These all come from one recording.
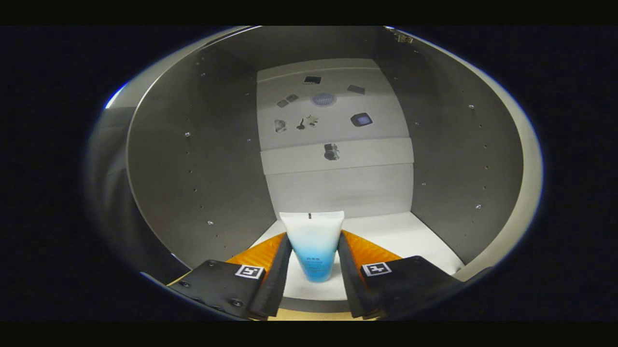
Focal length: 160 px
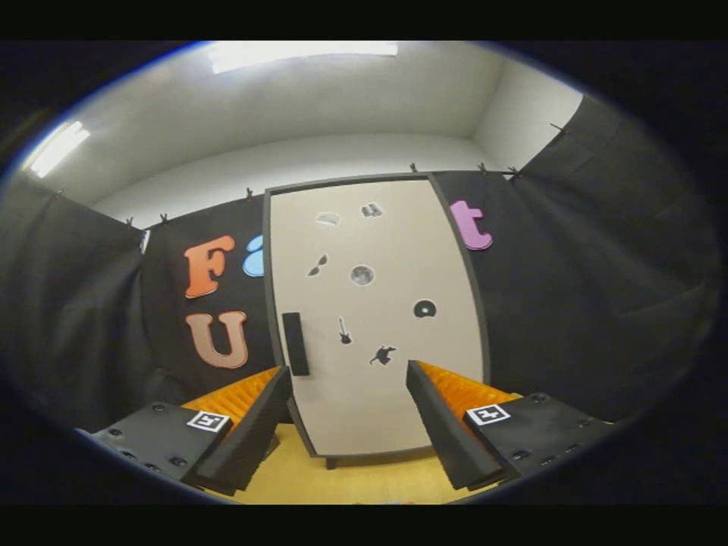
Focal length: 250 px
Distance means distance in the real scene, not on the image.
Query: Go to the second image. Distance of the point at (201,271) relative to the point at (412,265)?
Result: ~93.3 centimeters.
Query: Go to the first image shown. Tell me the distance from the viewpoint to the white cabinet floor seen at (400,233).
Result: ~27.7 centimeters.
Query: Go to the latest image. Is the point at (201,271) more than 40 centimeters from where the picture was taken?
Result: Yes.
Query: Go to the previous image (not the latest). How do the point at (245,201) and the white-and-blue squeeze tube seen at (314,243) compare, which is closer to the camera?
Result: The white-and-blue squeeze tube seen at (314,243).
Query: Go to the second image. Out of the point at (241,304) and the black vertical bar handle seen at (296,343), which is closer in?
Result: The black vertical bar handle seen at (296,343).
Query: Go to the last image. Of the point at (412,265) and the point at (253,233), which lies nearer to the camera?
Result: The point at (412,265).
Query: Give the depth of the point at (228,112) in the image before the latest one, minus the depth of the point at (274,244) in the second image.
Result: -21.2 centimeters.
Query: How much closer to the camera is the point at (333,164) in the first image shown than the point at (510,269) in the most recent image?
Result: 57.9 centimeters.
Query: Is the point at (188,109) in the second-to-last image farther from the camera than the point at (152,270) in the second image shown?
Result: No.
